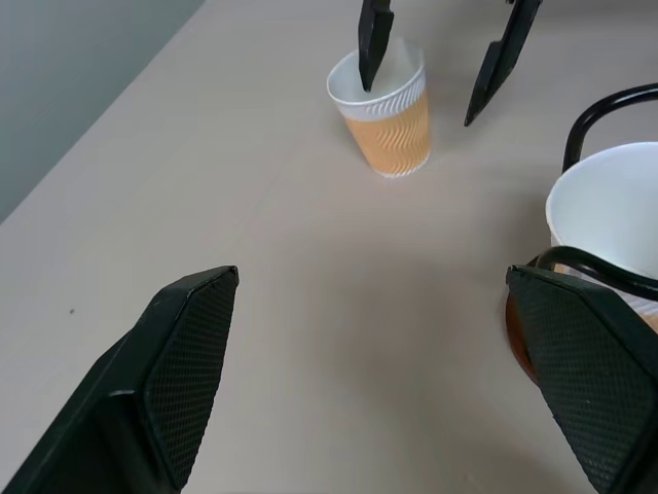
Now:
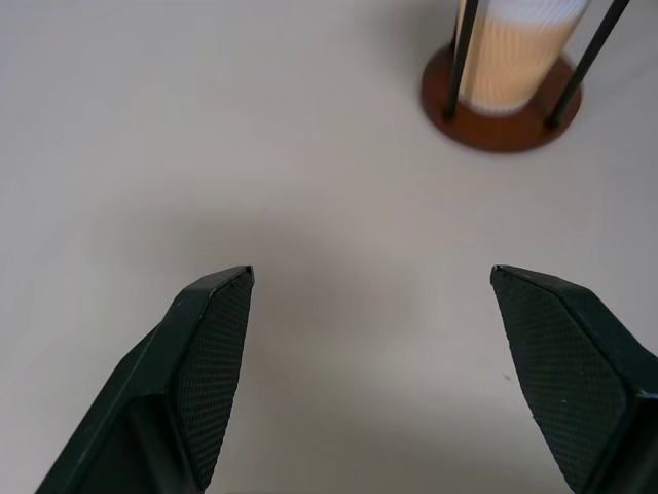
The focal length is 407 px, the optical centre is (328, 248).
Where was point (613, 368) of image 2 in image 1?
on the gripper
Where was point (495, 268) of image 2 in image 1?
on the gripper
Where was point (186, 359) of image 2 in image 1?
on the gripper
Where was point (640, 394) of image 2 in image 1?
on the gripper
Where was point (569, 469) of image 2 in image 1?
on the gripper
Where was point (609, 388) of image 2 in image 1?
on the gripper
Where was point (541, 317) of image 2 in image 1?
on the gripper
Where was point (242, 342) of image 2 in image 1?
on the gripper
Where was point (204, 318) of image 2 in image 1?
on the gripper
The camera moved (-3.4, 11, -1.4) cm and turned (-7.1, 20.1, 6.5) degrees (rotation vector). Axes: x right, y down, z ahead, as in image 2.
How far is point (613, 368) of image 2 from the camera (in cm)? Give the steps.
Match in image 1: it moves with the camera, so can't triangulate
Depth by eye ≈ 6.1 cm
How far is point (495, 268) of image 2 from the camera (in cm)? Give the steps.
Match in image 1: it moves with the camera, so can't triangulate
Depth by eye ≈ 10.5 cm
